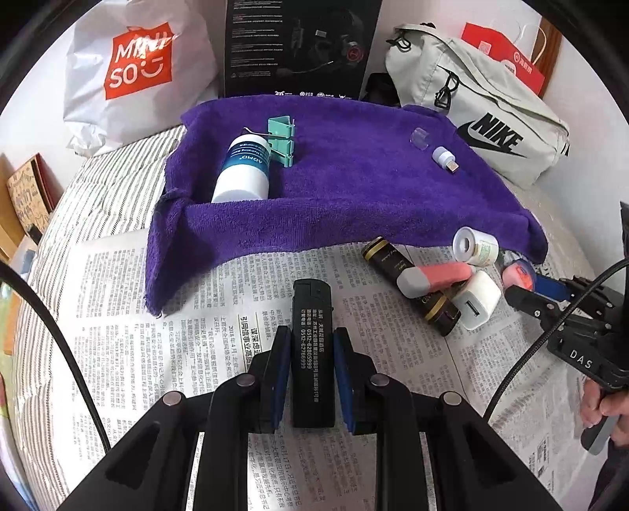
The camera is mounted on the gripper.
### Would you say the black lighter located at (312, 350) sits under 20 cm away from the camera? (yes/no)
Yes

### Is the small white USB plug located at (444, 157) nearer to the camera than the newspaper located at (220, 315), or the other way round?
The newspaper

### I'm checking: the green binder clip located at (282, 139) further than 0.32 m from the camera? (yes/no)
No

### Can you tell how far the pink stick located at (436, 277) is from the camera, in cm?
12.9 cm

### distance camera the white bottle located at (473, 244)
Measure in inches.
5.9 in

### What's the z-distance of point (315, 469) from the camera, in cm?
8.9 cm

